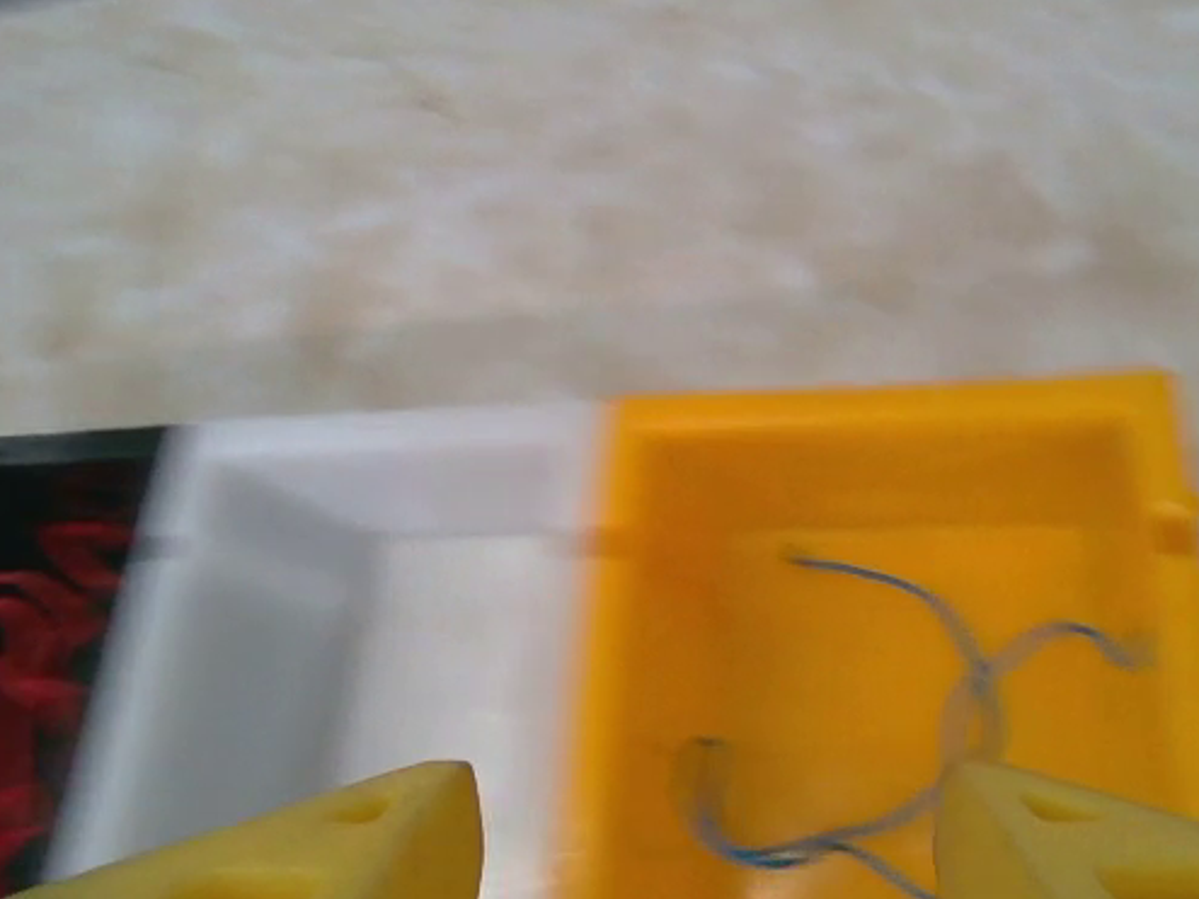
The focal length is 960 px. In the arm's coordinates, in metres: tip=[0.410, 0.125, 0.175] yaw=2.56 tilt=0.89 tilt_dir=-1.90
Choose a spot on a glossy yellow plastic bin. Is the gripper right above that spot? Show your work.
Glossy yellow plastic bin: pixel (1033, 500)
Going straight down, the gripper lands at: (897, 835)
Offset right in the picture ~ 0.042 m
Offset up in the picture ~ 0.076 m
Picture right, in the arm's axes = (cos(yaw), sin(yaw)) = (cos(2.56), sin(2.56)) = (-0.836, 0.549)
Picture up, in the arm's axes = (-sin(yaw), cos(yaw)) = (-0.549, -0.836)
Move = offset right * picture right + offset up * picture up = 0.042 * (-0.836, 0.549) + 0.076 * (-0.549, -0.836) = (-0.077, -0.040) m
Goal = tip + move = (0.410, 0.125) + (-0.077, -0.040) = (0.333, 0.085) m
Distance to move = sqrt((-0.077)**2 + (-0.040)**2) = 0.087 m
Lined up (within 0.02 m)? 0.087 >= 0.02, so no
